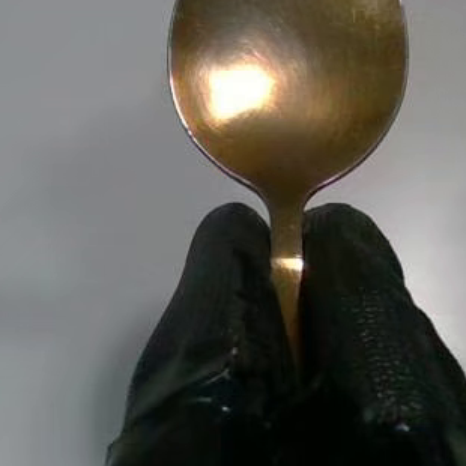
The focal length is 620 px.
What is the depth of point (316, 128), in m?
0.10
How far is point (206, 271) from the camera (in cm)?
8.1
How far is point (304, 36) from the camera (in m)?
0.11
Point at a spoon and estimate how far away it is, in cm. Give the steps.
Location: (284, 39)
Opposite edges: (169, 59), (376, 145)
Span in pixels = sqrt((376 - 169)**2 + (145 - 59)**2) = 224 px
Physical span ~ 3.9 cm
Depth = focal length * physical span / span in pixels = 620 * 3.9 / 224 = 10.8 cm
